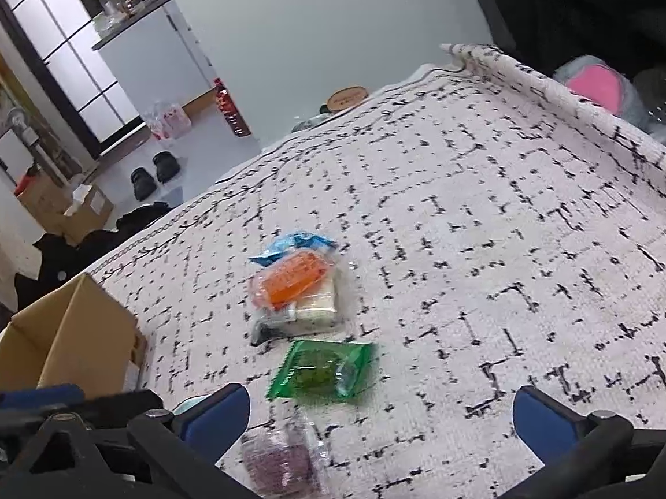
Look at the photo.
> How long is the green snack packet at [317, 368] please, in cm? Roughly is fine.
Best guess, 5 cm.
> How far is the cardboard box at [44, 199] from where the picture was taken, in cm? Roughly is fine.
It's roughly 161 cm from the lens.
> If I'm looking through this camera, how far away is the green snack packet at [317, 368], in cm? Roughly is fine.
Somewhere near 25 cm.
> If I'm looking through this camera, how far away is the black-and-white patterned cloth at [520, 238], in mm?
Depth: 285 mm.
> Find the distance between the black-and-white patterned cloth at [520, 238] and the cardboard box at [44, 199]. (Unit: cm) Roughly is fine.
The distance is about 222 cm.
